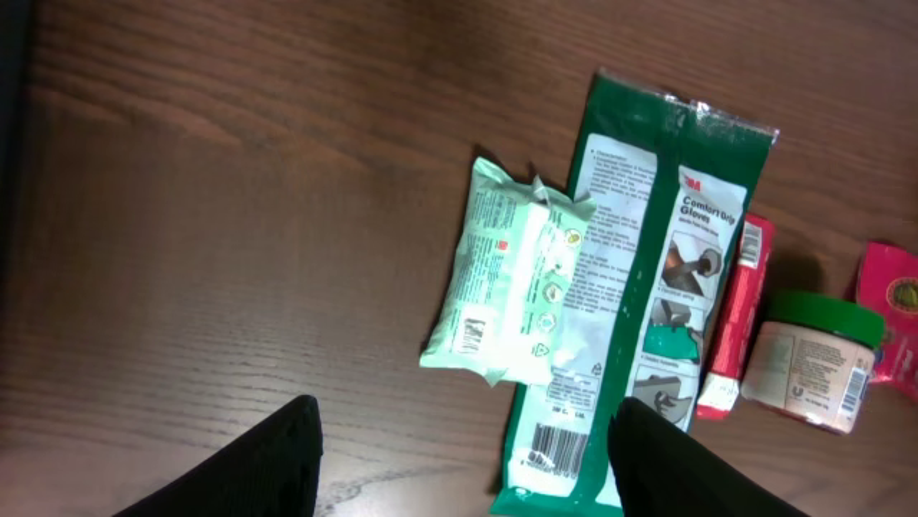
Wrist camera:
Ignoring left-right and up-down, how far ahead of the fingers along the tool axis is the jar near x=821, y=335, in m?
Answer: 0.180 m
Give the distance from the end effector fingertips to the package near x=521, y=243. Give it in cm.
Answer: 19.1 cm
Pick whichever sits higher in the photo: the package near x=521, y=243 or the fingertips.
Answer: The package near x=521, y=243
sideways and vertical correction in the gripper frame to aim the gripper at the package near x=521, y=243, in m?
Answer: Right: 0.035 m, down: 0.042 m
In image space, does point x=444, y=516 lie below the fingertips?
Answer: Yes
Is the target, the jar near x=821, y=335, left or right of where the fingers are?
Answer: Right
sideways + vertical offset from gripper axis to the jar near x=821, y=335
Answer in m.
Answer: Right: 0.235 m, down: 0.106 m
